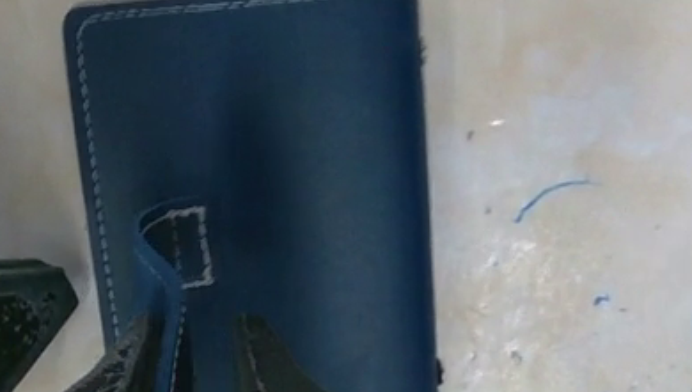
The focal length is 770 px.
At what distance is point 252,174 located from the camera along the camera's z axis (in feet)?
0.558

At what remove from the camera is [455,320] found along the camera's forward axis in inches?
7.47

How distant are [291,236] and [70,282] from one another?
5.4cm

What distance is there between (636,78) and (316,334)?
3.63 inches

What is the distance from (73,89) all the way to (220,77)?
0.119 ft

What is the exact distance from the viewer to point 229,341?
176mm

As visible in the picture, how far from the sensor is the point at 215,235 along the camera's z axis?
17.2 centimetres

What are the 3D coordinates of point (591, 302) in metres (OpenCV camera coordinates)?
(0.056, 0.025, 0.190)

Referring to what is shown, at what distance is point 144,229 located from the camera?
6.70 inches

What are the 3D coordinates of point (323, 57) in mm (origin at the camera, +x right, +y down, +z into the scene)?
(-5, -30, 168)

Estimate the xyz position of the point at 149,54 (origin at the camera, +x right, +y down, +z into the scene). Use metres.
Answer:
(-0.044, -0.032, 0.167)

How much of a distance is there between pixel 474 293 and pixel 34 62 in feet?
0.394

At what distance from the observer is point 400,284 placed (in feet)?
0.584

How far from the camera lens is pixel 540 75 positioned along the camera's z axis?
0.184 metres

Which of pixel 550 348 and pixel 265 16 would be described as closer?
pixel 265 16

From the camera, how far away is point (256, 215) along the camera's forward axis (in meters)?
0.172

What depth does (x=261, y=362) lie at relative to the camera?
0.383 ft

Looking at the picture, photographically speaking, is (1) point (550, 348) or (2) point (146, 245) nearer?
(2) point (146, 245)

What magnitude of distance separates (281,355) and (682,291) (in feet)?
0.374

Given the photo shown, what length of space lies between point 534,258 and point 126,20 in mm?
109

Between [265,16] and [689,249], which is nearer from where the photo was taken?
[265,16]
